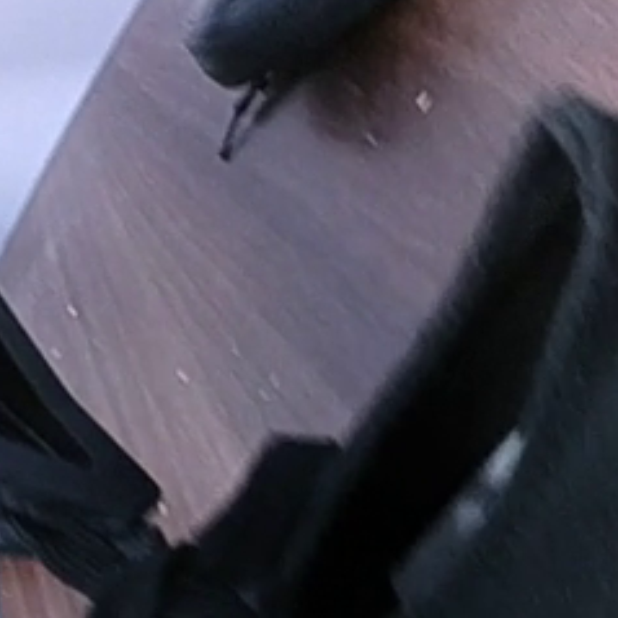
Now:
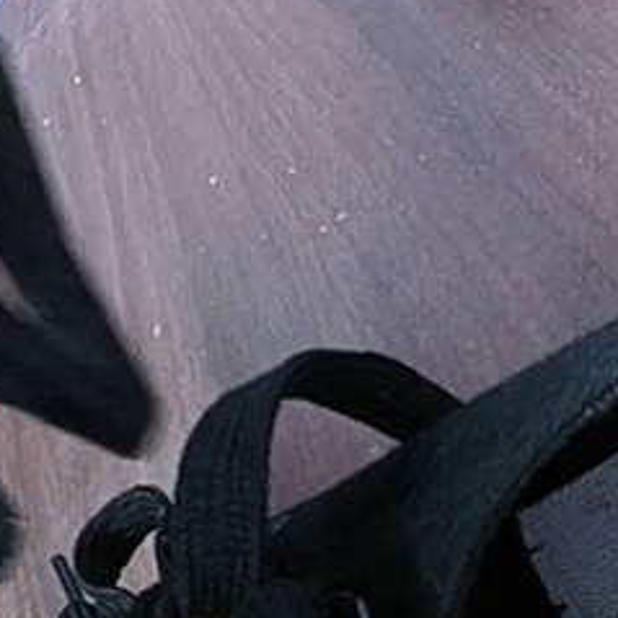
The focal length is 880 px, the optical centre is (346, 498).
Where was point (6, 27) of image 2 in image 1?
[9, 273]
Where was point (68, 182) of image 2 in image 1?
[79, 401]
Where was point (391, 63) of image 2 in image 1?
[290, 242]
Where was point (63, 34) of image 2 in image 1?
[55, 273]
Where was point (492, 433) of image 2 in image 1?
[292, 513]
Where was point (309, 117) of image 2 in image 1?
[240, 304]
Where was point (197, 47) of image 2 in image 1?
[154, 264]
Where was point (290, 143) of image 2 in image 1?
[231, 330]
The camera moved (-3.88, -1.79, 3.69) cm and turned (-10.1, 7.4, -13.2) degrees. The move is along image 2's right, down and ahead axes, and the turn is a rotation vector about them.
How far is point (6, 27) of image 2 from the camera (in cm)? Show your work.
In image 1: (9, 273)
Lens distortion: too large to triangulate
Depth by eye ≈ 42.3 cm
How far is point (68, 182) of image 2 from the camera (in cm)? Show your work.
In image 1: (79, 401)
Lens distortion: too large to triangulate
Depth by eye ≈ 30.3 cm
